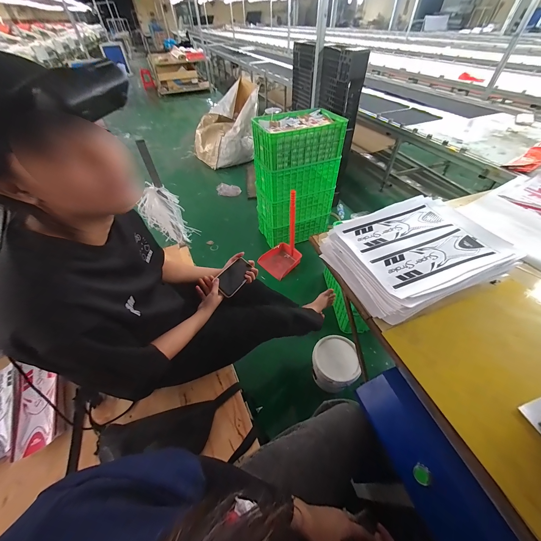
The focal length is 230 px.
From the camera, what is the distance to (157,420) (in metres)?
0.565

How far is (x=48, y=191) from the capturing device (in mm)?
333

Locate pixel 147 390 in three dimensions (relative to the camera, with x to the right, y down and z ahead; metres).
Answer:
(-0.318, 0.312, 0.603)

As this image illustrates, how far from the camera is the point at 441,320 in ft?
1.672

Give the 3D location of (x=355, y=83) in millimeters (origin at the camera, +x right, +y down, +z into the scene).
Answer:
(678, -1490, 1856)

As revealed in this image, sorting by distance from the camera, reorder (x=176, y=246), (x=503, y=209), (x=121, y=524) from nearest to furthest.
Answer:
(x=121, y=524)
(x=503, y=209)
(x=176, y=246)

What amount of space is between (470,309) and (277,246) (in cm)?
166.7

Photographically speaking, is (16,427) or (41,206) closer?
(41,206)

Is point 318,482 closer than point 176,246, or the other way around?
point 318,482

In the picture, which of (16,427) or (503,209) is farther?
(503,209)

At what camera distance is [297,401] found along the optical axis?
1831mm

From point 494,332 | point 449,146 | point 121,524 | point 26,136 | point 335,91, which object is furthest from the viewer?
point 335,91

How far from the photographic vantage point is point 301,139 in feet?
5.169

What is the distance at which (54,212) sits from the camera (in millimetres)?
361

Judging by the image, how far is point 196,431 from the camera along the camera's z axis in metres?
0.586

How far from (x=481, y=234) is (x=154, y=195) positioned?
1.046 m

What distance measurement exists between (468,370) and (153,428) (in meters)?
0.685

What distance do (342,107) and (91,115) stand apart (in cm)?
231.1

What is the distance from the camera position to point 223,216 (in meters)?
2.548

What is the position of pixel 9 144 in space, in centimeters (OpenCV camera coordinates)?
(-31.5, -15.2, 28.1)

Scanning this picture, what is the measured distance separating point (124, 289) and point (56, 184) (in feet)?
0.729

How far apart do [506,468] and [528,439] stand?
2.36 inches

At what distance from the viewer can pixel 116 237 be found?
1.567ft
